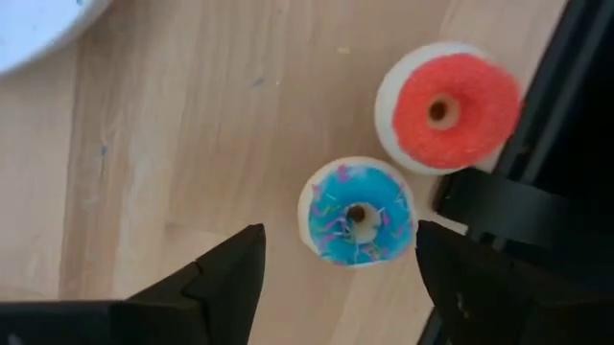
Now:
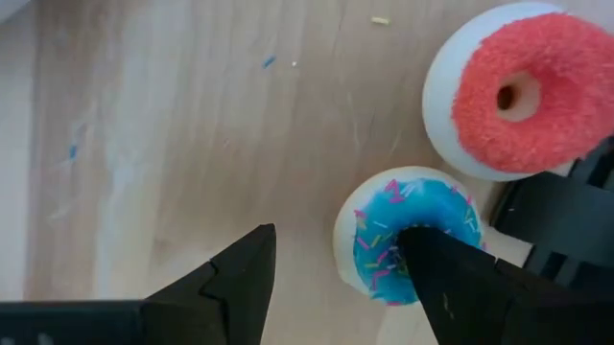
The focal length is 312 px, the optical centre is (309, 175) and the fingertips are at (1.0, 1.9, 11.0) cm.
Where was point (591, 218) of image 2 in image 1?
[511, 206]
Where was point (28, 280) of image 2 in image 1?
[64, 260]
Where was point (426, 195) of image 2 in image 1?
[367, 178]
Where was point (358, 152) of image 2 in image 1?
[326, 148]
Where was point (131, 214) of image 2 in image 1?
[149, 202]
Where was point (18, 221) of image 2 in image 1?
[59, 208]
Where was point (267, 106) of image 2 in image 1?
[256, 115]
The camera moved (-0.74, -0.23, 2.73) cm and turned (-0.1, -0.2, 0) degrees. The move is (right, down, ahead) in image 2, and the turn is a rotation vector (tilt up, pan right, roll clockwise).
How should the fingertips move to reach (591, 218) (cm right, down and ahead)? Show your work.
Same point in image 1: (511, 206)
Lens distortion: small
With the camera's turn undone = (511, 206) rotated by (0.1, 0.2, 0) degrees = (513, 206)
Disparity in x = 513 - 591 = -78 px
Pixels from centre = 513 - 309 = 204 px
Depth = (focal length * move right - pixels from centre * move ahead) / disparity = (312 * (-0.74) - 204 * 2.73) / (-78) = (-230.88 - 556.92) / (-78) = -787.8 / (-78) = 10.1 cm
Right of the camera ~ 9.3 cm
Down from the camera ~ 1.4 cm
From the fingertips = (right, down, depth) - fingertips = (9.3, 1.4, 10.1) - (1.0, 1.9, 11.0) = (8.3, -0.5, -0.9) cm
Would closing now pinch that exact spot? no
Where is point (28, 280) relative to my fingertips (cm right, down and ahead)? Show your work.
Same point in image 1: (64, 260)
Lens distortion: small
With the camera's turn undone = (64, 260) rotated by (0.1, 0.2, 0) degrees = (66, 259)
Disparity in x = 66 - 28 = 38 px
Pixels from centre = 66 - 309 = -243 px
Depth = (focal length * move right - pixels from centre * move ahead) / disparity = (312 * (-0.74) - (-243) * 2.73) / 38 = (-230.88 - (-663.39)) / 38 = 432.51 / 38 = 11.4 cm
Right of the camera = (x - centre x) * depth / focal length = (28 - 309) * 11.4 / 312 = -10.3 cm
Down from the camera = (y - centre y) * depth / focal length = (280 - 175) * 11.4 / 312 = 3.8 cm
From the fingertips = (right, down, depth) - fingertips = (-10.3, 3.8, 11.4) - (1.0, 1.9, 11.0) = (-11.3, 1.9, 0.4) cm
Would closing now pinch that exact spot? no
